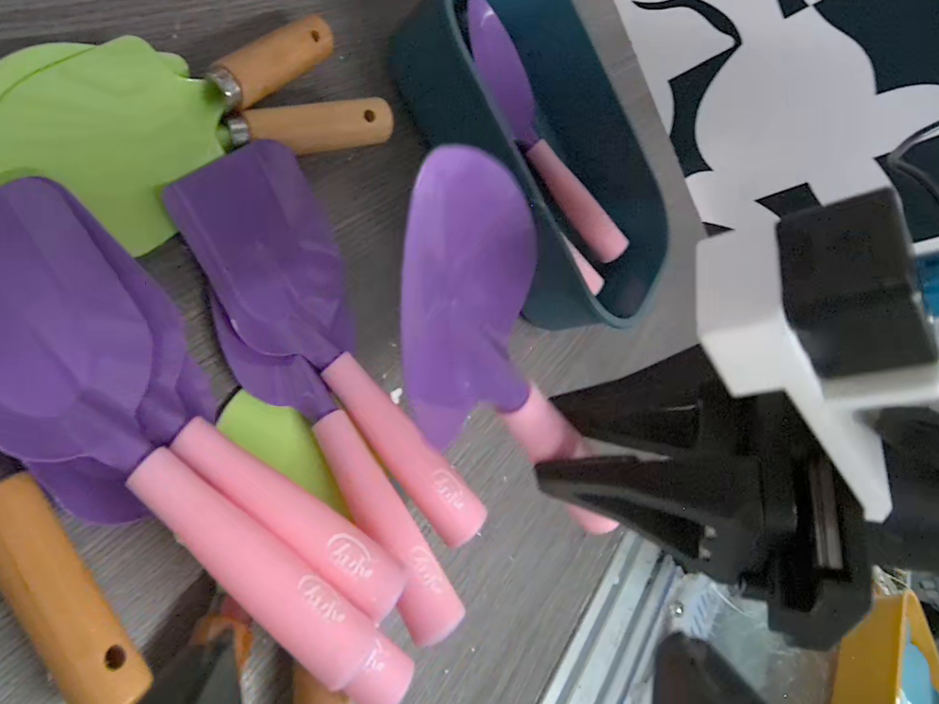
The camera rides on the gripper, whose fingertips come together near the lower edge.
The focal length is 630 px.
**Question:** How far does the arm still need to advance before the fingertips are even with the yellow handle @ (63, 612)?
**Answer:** 73 millimetres.

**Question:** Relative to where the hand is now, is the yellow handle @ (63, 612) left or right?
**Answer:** Left.

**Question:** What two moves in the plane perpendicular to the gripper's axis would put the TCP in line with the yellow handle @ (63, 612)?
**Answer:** Left 114 millimetres and down 74 millimetres.

